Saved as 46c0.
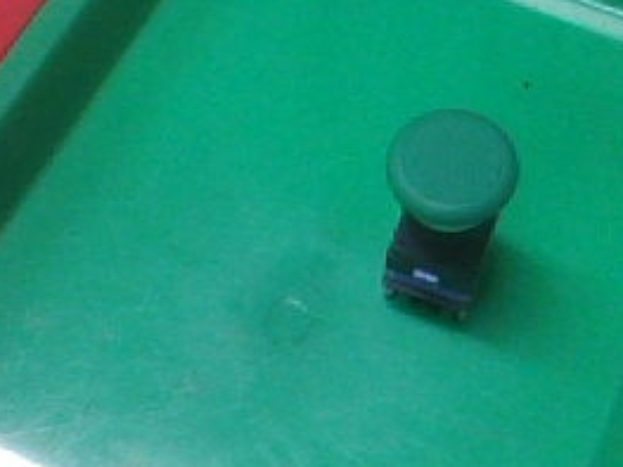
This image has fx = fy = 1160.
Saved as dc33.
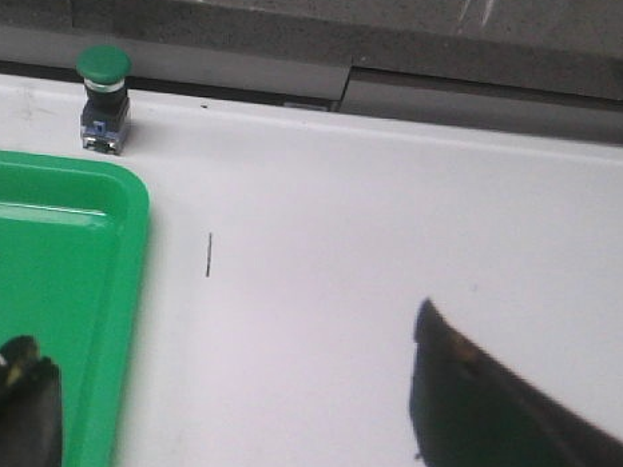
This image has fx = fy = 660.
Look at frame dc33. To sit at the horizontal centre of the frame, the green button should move right.
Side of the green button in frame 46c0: right.
